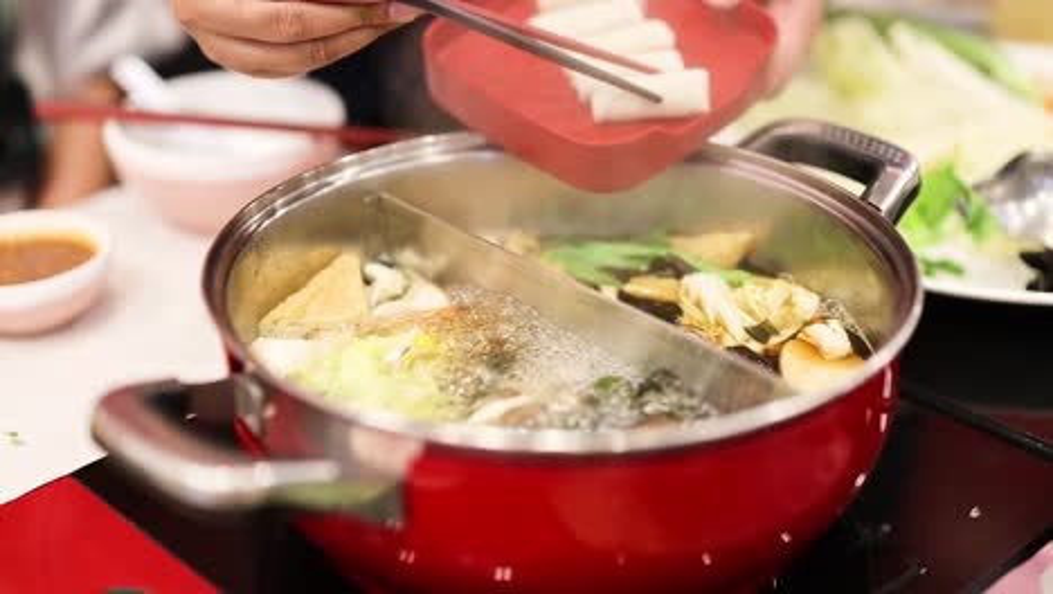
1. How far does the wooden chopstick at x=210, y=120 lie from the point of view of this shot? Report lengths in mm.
960 millimetres
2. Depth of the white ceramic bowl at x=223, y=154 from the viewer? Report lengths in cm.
104.1 centimetres
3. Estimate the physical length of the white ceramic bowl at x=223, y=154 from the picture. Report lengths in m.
0.124 metres
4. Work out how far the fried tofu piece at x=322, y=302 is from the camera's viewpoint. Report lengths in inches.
31.1 inches
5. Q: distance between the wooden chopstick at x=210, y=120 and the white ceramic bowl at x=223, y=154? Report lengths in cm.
8.2 centimetres
